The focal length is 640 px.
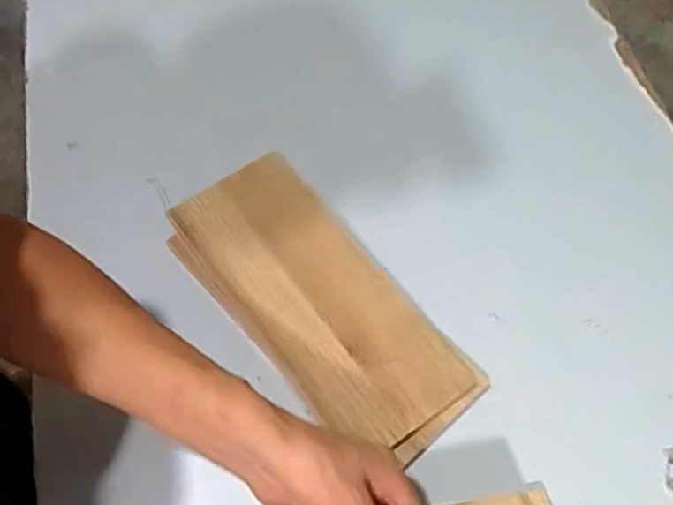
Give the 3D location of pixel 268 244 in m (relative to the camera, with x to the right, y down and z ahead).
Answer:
(-0.067, -0.008, 0.620)

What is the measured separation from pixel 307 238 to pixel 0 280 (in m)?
0.310

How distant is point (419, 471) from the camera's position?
56.2 centimetres

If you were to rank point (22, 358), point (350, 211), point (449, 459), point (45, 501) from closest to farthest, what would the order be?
1. point (22, 358)
2. point (45, 501)
3. point (449, 459)
4. point (350, 211)

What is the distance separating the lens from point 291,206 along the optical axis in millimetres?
626

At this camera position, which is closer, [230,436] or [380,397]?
[230,436]

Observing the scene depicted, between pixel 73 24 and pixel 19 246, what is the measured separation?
0.673 m

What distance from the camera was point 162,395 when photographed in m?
0.403

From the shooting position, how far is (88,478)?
1.681ft

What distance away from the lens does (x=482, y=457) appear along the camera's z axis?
0.558 meters

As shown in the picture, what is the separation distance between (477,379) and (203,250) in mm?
276

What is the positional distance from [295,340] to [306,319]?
0.022m

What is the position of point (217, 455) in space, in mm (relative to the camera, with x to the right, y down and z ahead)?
(-79, 133, 413)

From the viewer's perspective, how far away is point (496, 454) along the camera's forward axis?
1.825 ft

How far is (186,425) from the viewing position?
1.344 ft

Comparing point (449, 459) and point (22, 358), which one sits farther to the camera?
point (449, 459)

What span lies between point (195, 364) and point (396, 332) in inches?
8.63

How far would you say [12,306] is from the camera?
1.183ft

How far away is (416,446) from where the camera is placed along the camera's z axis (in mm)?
557

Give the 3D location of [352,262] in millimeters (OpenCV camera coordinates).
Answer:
(13, 10, 604)

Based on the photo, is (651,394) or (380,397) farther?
(651,394)

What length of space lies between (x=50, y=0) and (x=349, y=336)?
0.682 meters

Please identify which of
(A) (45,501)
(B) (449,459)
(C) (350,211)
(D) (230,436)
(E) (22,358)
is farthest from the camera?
(C) (350,211)
